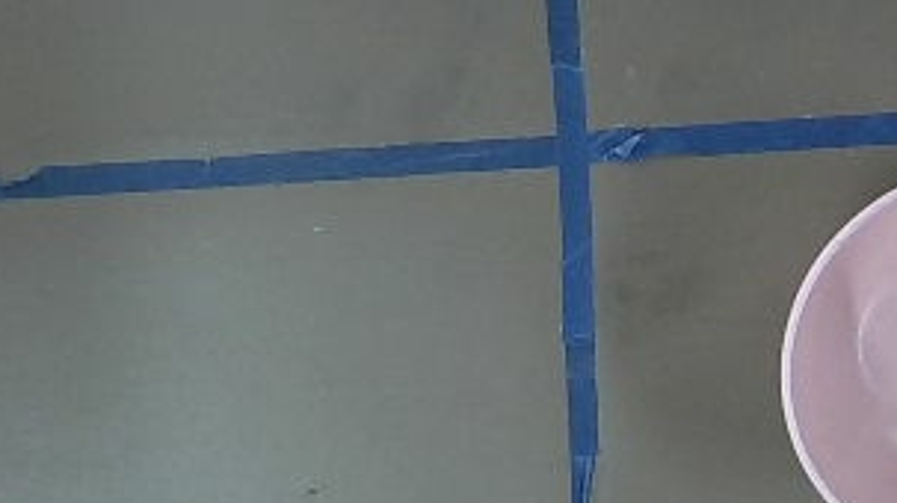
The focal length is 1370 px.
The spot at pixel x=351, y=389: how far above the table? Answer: Its height is 0.0cm.
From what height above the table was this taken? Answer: The camera is at 45.0cm.
